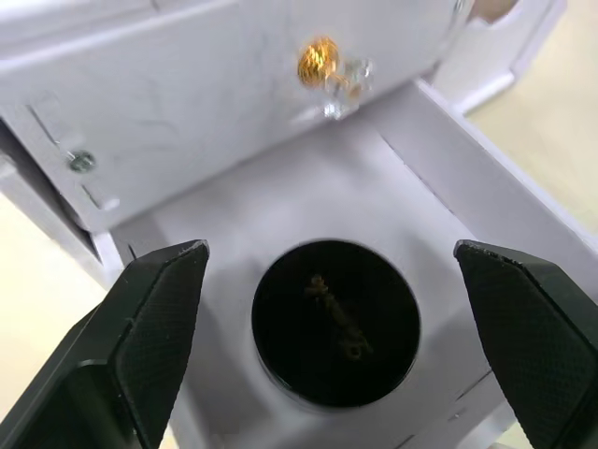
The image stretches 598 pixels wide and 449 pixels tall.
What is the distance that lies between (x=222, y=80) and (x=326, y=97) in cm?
3.9

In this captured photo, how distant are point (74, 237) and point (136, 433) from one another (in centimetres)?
6.0

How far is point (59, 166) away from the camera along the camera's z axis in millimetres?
83

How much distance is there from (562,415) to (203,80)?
100mm

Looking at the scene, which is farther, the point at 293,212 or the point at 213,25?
the point at 293,212

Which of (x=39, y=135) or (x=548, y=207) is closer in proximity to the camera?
(x=39, y=135)

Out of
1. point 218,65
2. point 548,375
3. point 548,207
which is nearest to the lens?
point 548,375

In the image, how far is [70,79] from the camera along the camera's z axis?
71 millimetres

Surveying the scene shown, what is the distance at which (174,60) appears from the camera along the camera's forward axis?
8.1 cm

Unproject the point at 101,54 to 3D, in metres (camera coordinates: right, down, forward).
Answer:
(-0.039, -0.033, 0.071)

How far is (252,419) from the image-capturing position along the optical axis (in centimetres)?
11.2

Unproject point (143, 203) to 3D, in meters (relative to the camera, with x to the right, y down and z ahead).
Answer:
(-0.043, -0.005, 0.102)

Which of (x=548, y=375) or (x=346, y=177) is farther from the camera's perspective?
(x=346, y=177)

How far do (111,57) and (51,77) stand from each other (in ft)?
0.038

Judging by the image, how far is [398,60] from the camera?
0.129 m

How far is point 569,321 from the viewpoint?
6.1 centimetres

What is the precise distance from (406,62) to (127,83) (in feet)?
0.323

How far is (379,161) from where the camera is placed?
0.169 meters

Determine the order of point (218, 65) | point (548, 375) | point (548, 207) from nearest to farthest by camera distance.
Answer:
point (548, 375) → point (218, 65) → point (548, 207)

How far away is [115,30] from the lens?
2.75 inches

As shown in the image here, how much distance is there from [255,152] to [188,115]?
27 millimetres

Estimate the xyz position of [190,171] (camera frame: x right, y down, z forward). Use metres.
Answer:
(-0.031, -0.014, 0.105)

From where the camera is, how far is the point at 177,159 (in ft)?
0.329
